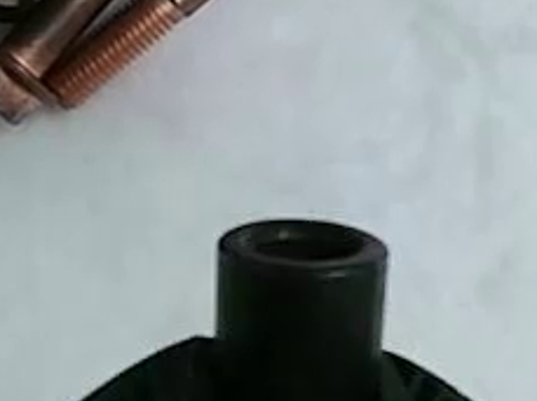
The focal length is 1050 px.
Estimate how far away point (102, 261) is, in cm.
20.8
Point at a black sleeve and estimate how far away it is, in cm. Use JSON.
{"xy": [298, 369], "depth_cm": 12.5}
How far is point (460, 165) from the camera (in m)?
0.214
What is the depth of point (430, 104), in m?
0.213
